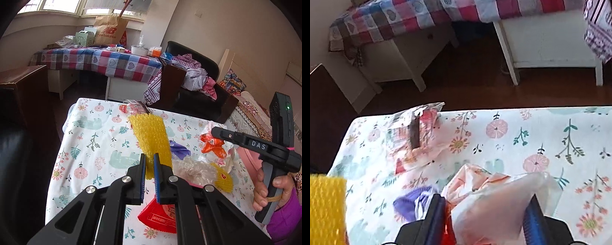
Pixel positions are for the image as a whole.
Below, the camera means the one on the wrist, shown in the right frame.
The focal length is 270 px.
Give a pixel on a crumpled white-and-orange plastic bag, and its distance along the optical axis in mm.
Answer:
(494, 214), 105 mm

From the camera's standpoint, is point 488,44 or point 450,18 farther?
point 488,44

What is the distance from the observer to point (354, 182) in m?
0.313

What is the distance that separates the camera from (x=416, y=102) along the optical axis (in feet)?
4.416

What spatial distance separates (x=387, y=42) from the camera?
1.214 meters

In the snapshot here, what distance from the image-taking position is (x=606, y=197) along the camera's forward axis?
18.0 cm

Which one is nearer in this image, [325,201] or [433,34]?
[325,201]

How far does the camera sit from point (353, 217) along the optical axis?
271 mm

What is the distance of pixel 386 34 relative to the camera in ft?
3.813

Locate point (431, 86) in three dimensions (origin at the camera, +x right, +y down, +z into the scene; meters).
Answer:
(-0.156, -0.190, 1.394)

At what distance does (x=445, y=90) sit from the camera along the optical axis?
4.314 feet

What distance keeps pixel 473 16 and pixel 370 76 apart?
2.699ft

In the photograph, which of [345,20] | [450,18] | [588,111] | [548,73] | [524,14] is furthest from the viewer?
[345,20]

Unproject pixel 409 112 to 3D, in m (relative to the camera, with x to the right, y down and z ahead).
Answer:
(-0.058, -0.011, 0.292)

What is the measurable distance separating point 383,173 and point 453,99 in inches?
37.47

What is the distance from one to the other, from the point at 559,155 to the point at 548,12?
0.730 metres

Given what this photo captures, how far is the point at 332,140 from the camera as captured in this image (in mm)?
608

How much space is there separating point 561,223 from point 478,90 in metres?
1.136
